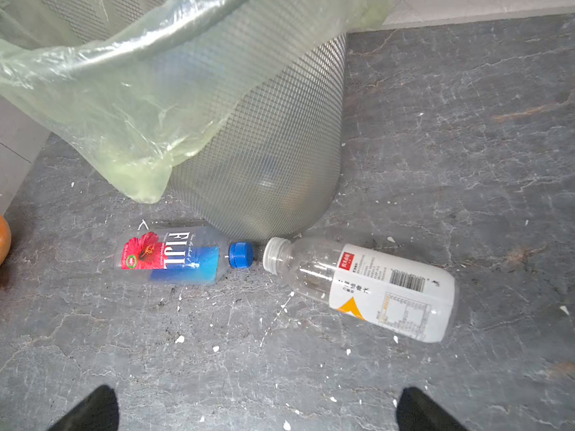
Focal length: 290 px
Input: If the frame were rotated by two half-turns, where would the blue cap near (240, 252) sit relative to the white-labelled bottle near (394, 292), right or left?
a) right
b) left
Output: b) left
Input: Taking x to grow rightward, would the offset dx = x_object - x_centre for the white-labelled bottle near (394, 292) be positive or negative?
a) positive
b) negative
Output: a) positive
